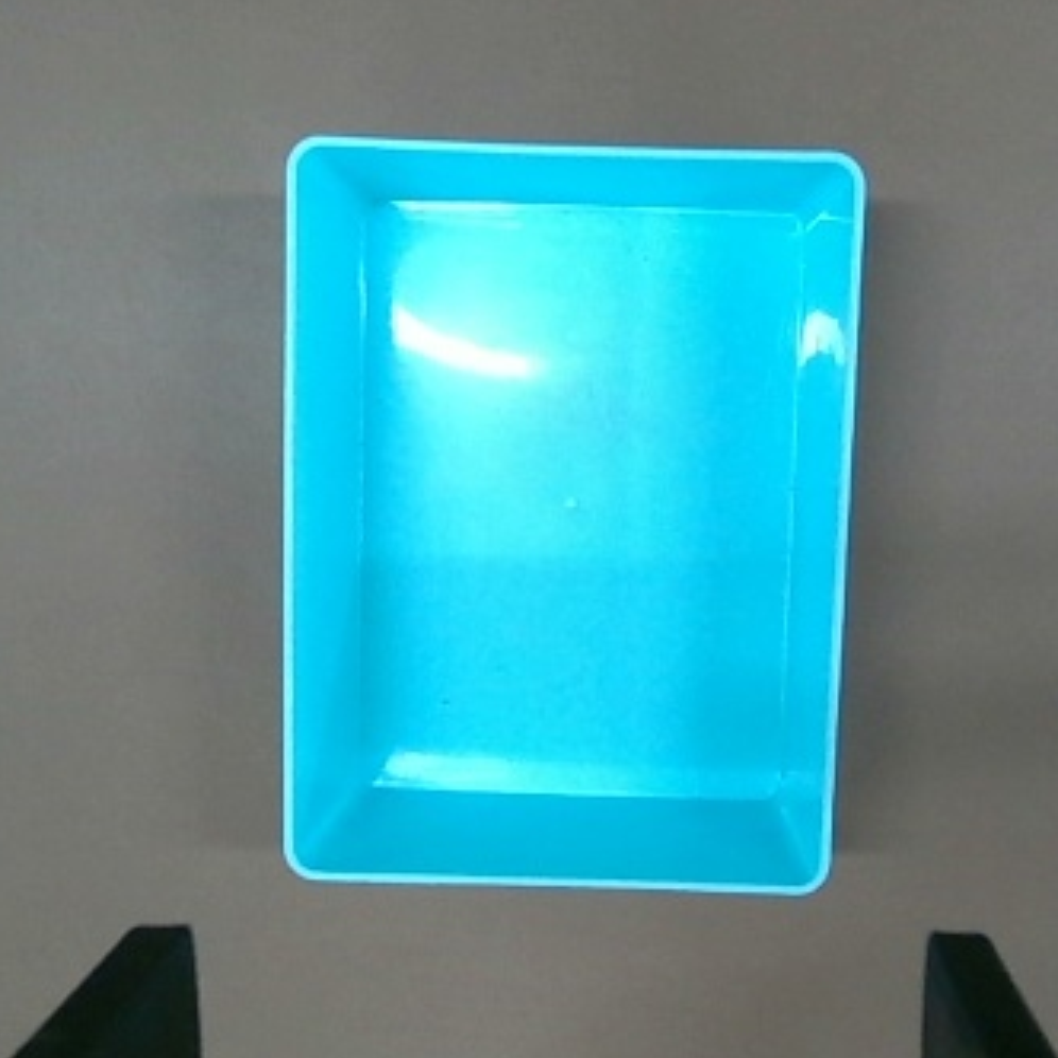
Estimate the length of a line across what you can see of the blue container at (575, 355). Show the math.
Physical span ≈ 32.4 cm
Edges: (553, 883), (576, 147)
Span in the image = sqrt((576 - 553)^2 + (883 - 147)^2) = 736 px
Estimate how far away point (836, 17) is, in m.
0.60
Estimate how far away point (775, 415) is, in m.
0.62
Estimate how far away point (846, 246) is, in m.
0.53
